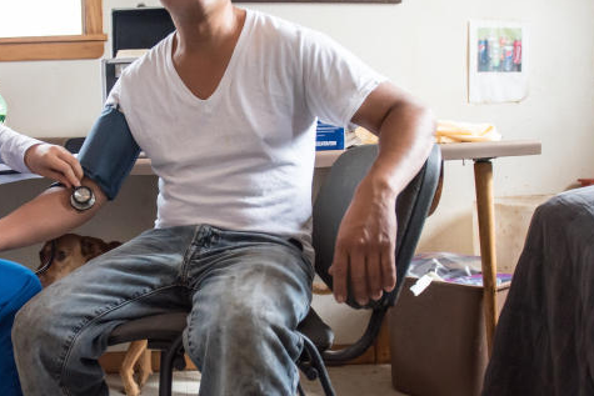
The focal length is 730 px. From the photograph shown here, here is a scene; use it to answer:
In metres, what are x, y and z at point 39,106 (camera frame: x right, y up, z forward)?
(-0.82, 0.29, 2.25)

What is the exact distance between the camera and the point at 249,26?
1.31 m

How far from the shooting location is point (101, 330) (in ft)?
3.53

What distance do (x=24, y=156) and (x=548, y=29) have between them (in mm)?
1839

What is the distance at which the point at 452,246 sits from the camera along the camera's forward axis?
2520 mm

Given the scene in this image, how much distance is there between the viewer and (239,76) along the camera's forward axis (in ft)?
4.13

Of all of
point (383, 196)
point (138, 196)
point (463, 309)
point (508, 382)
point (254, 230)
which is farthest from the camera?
point (138, 196)

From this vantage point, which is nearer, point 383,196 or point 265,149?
point 383,196

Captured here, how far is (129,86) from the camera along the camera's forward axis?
135 cm

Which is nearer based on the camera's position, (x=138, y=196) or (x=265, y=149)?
(x=265, y=149)

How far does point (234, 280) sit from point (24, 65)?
1.52 meters

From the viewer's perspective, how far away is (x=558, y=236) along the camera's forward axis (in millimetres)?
1491

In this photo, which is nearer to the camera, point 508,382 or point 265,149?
point 265,149

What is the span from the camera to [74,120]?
89.6 inches

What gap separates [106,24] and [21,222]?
46.6 inches

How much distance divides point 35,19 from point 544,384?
1851 mm

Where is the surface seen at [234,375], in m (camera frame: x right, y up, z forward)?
(-0.08, -0.23, 0.93)

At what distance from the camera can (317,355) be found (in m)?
1.06

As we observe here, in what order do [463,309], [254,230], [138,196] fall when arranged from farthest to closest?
[138,196] > [463,309] > [254,230]

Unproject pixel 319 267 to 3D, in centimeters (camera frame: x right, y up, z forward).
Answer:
(3, -12, 122)

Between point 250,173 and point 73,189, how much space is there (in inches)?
12.8

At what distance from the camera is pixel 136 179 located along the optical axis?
232 cm

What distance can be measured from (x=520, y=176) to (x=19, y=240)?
1805mm
